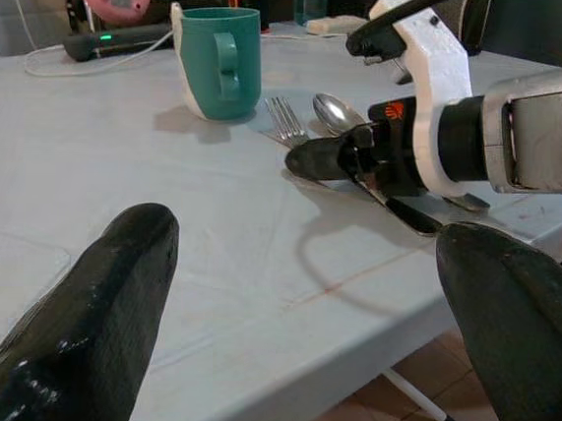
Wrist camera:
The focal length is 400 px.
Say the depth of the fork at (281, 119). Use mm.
Maybe 379 mm.
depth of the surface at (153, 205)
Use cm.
The depth is 10 cm.
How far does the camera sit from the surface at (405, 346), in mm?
202 mm.
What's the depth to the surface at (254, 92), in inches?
The surface at (254, 92) sits about 15 in away.
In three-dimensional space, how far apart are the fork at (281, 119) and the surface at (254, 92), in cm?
~3 cm
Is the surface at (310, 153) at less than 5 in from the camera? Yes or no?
No.
